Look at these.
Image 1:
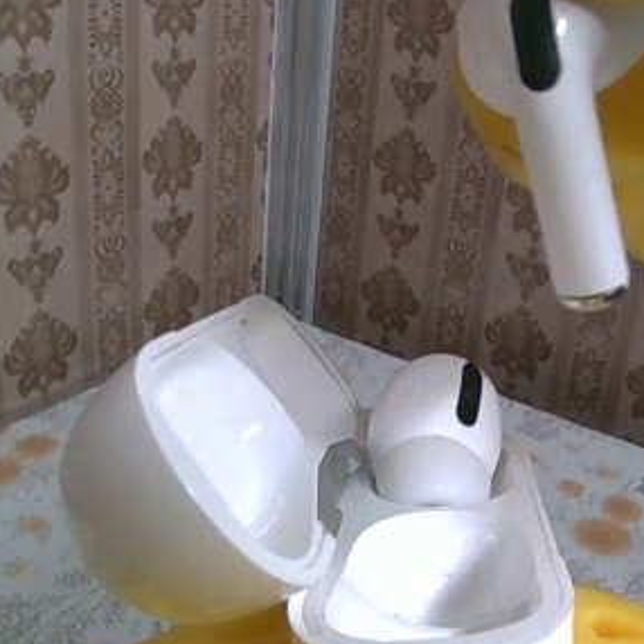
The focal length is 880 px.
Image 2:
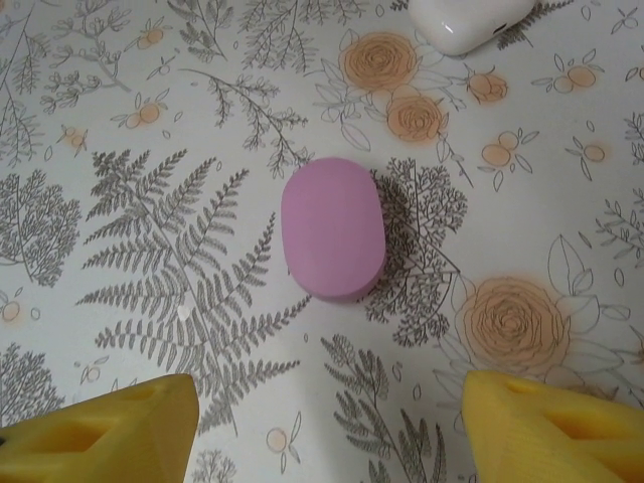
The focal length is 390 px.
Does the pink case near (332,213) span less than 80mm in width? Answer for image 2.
yep
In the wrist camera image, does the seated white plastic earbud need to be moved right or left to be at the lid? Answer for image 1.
left
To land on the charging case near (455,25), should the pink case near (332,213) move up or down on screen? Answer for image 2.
up
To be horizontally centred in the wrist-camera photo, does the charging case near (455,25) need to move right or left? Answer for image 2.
left
